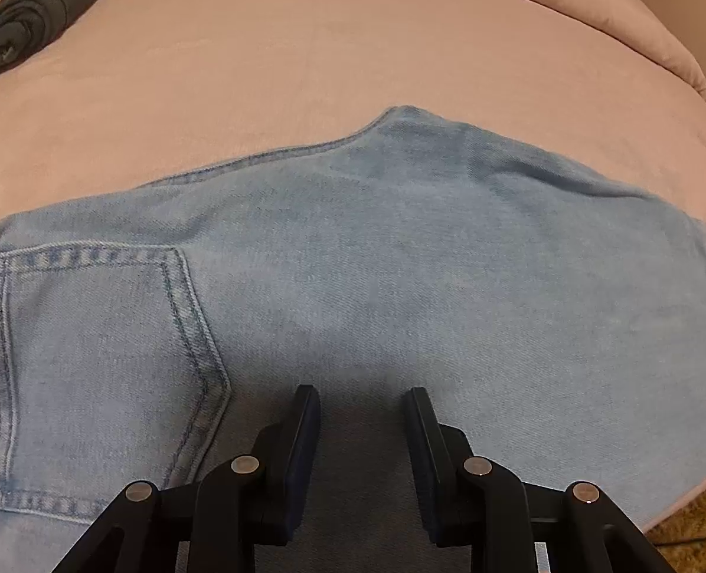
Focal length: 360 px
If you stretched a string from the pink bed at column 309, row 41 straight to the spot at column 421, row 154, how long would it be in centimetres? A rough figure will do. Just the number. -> 14
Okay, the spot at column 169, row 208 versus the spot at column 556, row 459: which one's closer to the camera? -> spot at column 556, row 459
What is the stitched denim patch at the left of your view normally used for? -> It is a pocket, normally used for carrying small things such as a wallet or phone.
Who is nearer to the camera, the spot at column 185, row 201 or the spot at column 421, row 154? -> spot at column 185, row 201
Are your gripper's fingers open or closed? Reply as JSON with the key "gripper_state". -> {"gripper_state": "open"}
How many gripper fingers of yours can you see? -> You can see two gripper fingers.
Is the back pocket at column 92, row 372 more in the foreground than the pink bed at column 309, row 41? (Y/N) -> Y
